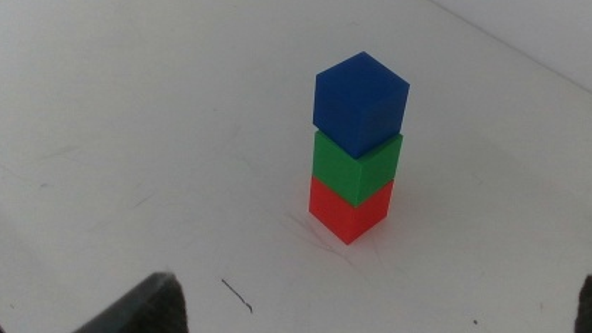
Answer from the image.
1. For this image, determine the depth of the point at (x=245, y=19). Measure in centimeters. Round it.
Looks like 75 cm.
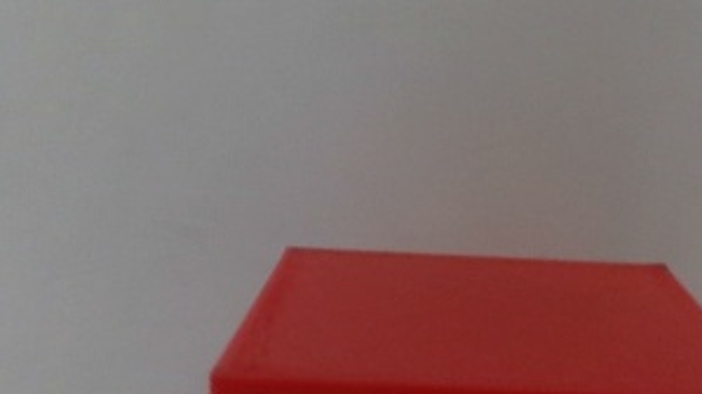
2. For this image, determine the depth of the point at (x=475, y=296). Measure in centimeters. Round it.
Looks like 15 cm.
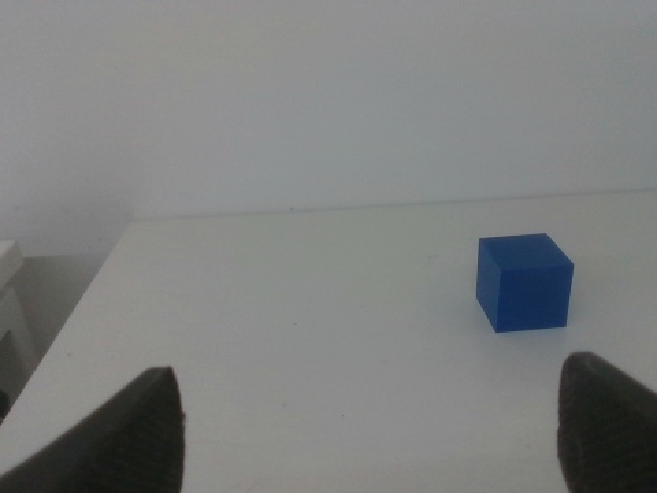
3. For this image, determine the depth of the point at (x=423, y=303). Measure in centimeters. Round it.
Looks like 47 cm.
